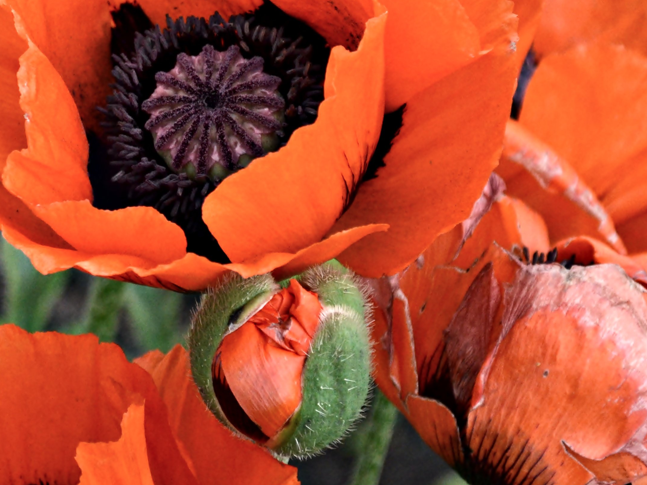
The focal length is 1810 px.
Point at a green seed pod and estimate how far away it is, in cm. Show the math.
Position in the image: (284, 359)
Edge pixels: (239, 277), (331, 444)
Span in pixels = √((331 − 239)² + (444 − 277)²) = 191 px
Real span ≈ 3.5 cm
Depth = focal length × real span ÷ span in pixels = 1810 × 3.5 ÷ 191 = 33.2 cm
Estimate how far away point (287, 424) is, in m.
0.329
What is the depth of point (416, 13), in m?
0.328
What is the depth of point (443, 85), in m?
0.339
